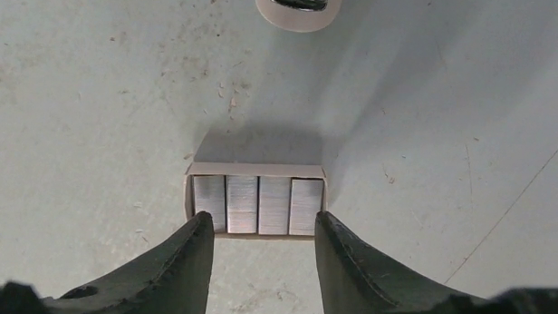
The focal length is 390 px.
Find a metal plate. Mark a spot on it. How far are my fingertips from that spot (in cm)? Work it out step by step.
Where the fingertips would meet: pixel (262, 221), depth ≈ 14.9 cm
Metal plate: pixel (273, 186), depth ≈ 15.6 cm
Ahead = object depth − fingertip depth = 15.6 − 14.9 = 0.7 cm
Right of the fingertips ≈ 0.4 cm
Down from the fingertips ≈ -1.3 cm
Straight-line distance = √(ahead² + right² + down²) = √(0.7² + 0.4² + (-1.3)²) = 1.5 cm
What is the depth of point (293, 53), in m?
0.147
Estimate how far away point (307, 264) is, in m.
0.184
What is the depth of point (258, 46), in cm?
14.6
